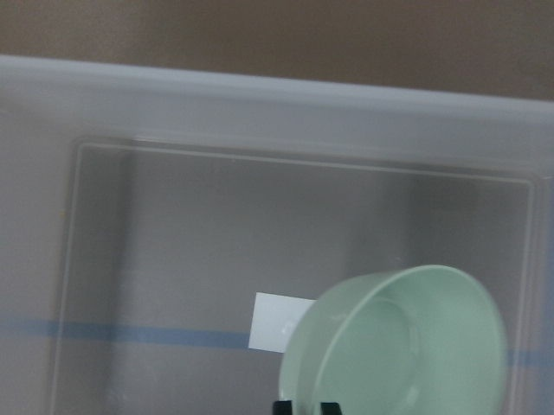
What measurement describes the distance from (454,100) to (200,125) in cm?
13.5

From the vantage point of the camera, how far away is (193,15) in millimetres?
258

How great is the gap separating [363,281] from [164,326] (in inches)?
5.05

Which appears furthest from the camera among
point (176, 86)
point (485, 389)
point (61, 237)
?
point (61, 237)

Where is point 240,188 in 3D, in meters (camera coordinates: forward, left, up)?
(0.255, 0.024, 0.014)

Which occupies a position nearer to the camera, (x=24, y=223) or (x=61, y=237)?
(x=24, y=223)

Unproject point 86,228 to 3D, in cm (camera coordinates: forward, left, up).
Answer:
(25.5, 12.1, -1.2)

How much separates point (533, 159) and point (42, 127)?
0.933 ft

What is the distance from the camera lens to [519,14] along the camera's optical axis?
256mm

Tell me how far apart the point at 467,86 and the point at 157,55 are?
0.198 m

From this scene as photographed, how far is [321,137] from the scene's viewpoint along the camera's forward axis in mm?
230

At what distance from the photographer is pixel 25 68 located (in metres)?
0.153

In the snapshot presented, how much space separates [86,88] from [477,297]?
0.207 meters

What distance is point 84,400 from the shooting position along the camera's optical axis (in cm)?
25.3

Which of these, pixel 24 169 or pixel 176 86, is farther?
pixel 24 169

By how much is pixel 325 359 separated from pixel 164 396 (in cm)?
13.4

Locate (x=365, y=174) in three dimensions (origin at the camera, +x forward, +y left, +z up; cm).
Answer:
(25.4, -5.6, 2.3)

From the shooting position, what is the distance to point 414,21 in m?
0.256

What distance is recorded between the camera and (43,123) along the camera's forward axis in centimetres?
22.5

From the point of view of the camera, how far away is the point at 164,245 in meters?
0.255

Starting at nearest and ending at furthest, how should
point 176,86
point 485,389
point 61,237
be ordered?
point 176,86 → point 485,389 → point 61,237

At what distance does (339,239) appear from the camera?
0.254 meters
